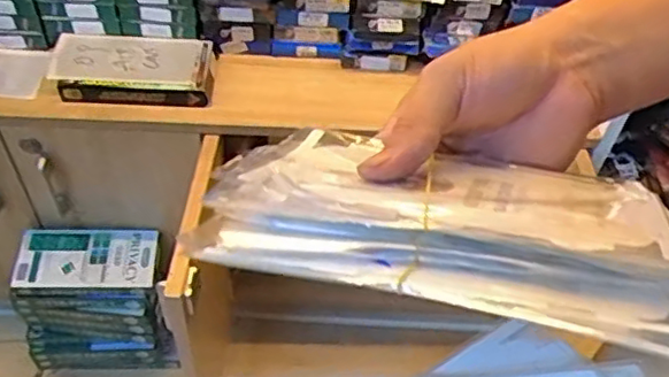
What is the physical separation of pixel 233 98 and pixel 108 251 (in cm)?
29.8

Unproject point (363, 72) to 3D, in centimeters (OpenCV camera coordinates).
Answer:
(3.7, -14.5, 89.7)

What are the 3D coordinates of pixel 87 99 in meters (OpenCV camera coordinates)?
(-0.294, -0.106, 0.856)

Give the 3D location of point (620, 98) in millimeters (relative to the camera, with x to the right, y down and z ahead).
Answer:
(146, -46, 365)

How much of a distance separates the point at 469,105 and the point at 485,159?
0.030 metres

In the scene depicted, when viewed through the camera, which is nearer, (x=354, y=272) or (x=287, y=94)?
(x=354, y=272)

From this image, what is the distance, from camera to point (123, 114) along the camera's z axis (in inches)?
33.97

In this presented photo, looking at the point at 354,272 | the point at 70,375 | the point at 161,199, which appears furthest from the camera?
the point at 70,375

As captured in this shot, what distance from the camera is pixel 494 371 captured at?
1.006 feet

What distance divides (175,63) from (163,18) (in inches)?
2.22

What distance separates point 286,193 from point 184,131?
61.9 centimetres

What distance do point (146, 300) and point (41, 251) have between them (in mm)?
161

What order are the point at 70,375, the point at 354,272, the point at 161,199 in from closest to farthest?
the point at 354,272 → the point at 161,199 → the point at 70,375

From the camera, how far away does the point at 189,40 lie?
0.895 metres

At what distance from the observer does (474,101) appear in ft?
1.159

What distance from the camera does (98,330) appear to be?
1.031 meters

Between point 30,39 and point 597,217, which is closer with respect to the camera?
point 597,217

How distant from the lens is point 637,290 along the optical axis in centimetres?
27.4

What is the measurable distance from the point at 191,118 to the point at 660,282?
0.666 meters

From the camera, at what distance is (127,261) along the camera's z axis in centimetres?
97.7

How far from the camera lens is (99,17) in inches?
34.99

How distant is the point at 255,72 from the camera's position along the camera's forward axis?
0.895m

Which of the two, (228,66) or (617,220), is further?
(228,66)
